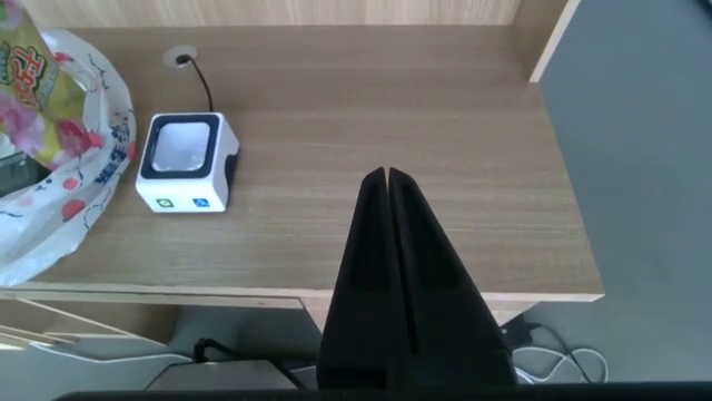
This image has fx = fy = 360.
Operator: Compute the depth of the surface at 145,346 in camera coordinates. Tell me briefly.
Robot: Roughly 0.997m.
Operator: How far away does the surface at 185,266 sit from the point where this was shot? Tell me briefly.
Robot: Depth: 0.404m.
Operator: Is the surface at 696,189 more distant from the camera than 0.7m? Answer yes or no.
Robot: yes
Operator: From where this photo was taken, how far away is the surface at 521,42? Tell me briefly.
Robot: Somewhere near 0.594m.
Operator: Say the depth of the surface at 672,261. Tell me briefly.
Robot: The depth is 1.183m.
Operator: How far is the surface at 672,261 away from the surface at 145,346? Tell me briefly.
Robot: About 1.645m, straight-line.
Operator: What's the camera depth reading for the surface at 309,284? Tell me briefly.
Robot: 0.398m or so.
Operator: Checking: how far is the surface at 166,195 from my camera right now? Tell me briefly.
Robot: Looks like 0.411m.
